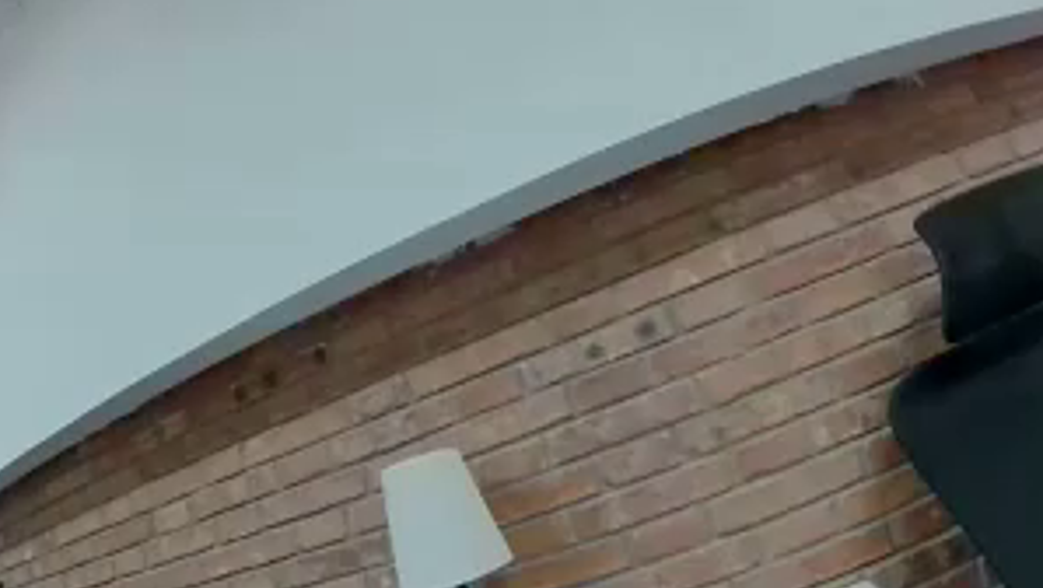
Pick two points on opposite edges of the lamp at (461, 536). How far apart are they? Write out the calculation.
Physical size ≈ 14.3 cm
Opposite edges: (392, 549), (499, 530)
Size in pixels = √((499 − 392)² + (549 − 530)²) = 109 px
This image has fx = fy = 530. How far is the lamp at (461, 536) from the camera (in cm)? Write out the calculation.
Depth = focal length × physical size ÷ size in pixels = 530 × 14.3 ÷ 109 = 69.5 cm
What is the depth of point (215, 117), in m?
0.830
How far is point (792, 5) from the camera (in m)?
0.643
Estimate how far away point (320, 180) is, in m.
0.769
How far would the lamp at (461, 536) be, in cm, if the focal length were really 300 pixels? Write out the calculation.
Depth = focal length × physical size ÷ size in pixels = 300 × 14.3 ÷ 109 = 39.4 cm
